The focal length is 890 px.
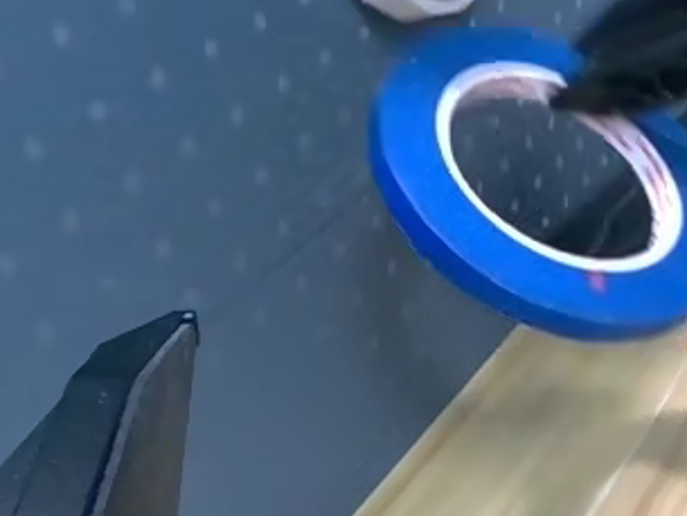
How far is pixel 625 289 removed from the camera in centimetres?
23.6

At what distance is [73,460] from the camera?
0.089 m

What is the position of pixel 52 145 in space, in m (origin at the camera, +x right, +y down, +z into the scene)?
(-0.078, -0.030, 0.250)

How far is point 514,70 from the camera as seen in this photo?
28.5 centimetres

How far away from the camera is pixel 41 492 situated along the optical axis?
85 mm

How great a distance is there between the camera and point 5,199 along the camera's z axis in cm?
24.1

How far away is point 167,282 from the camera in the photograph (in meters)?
0.280

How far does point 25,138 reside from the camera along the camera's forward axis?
0.801 feet

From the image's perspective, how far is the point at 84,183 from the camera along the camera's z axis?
0.257m

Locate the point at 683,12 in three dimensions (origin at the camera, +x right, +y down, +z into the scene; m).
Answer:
(0.102, -0.073, 0.261)

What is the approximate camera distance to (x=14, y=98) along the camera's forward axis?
242 millimetres
